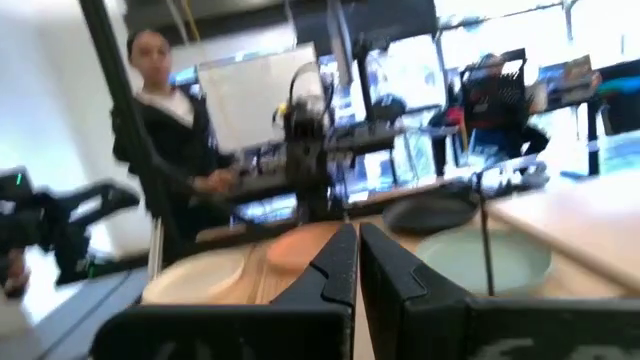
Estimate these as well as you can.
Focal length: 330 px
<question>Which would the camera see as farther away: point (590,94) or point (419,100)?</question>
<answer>Point (419,100).</answer>
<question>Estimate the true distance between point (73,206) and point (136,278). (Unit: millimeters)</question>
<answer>242 millimetres.</answer>
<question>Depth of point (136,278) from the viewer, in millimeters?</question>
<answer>718 millimetres.</answer>
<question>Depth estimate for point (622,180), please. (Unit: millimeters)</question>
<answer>299 millimetres.</answer>
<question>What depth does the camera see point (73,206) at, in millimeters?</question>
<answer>763 millimetres.</answer>
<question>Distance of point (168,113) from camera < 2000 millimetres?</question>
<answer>Yes.</answer>
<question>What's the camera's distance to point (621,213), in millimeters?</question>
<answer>243 millimetres.</answer>
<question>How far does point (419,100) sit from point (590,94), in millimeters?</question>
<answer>1427 millimetres.</answer>
